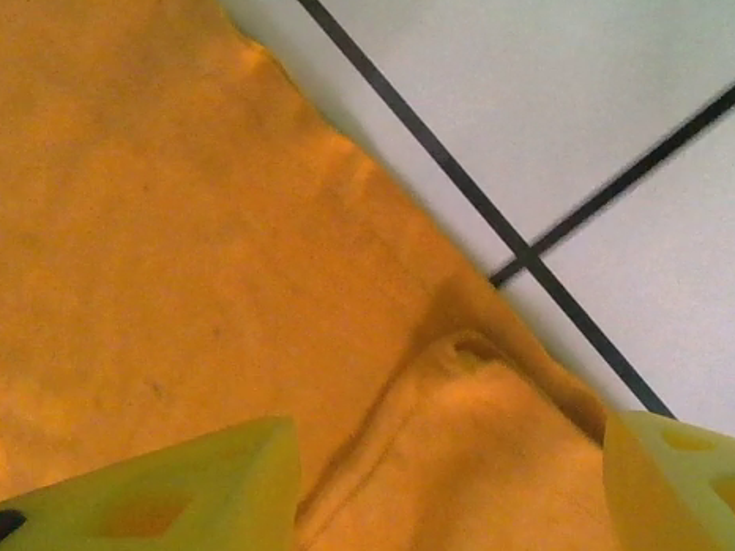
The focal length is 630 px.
Laterally, the orange cloth at (172, 261) lies away from the gripper tips by 77 millimeters left.
The approach depth from the fingertips to the orange cloth at (172, 261) is about 83 millimeters.
